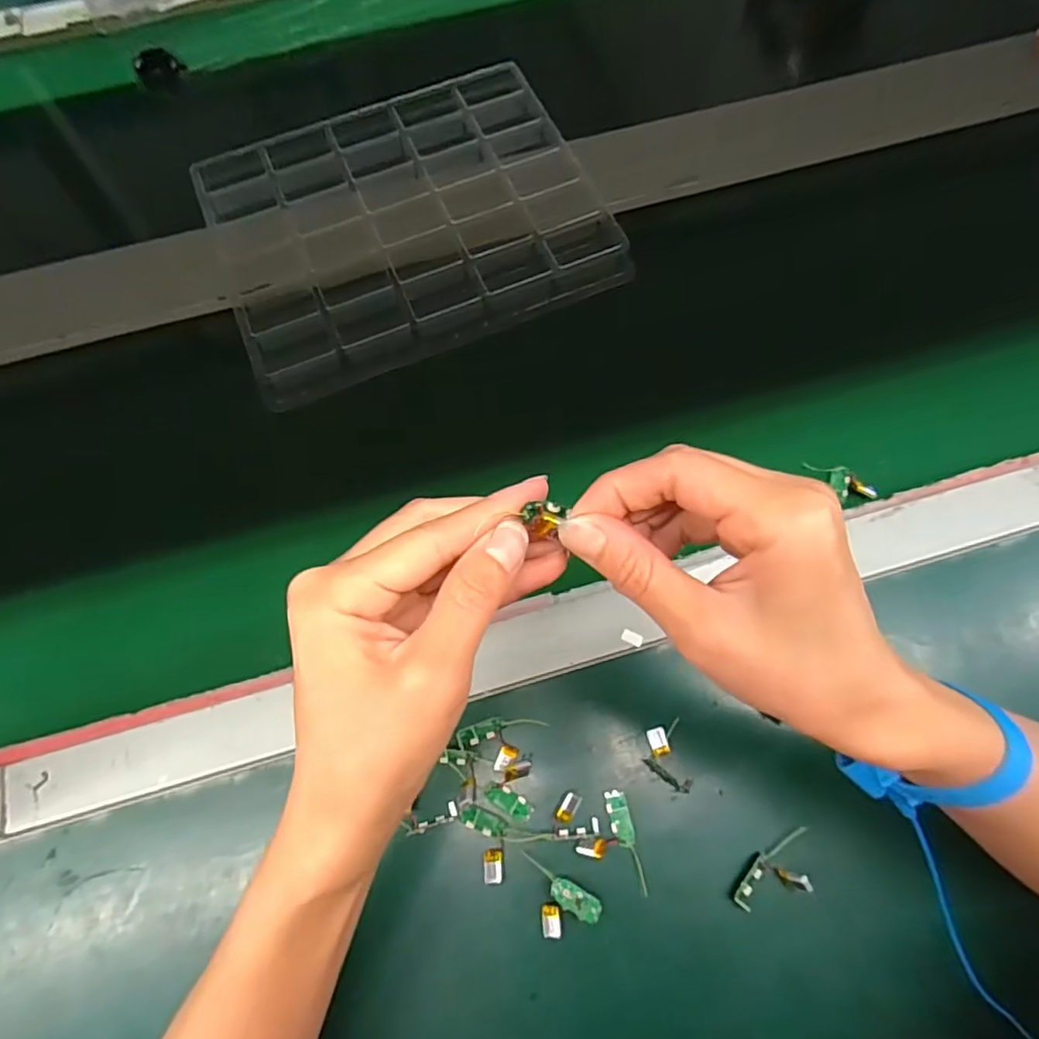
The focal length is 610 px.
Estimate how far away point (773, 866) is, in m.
0.316
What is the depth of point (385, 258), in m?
0.477
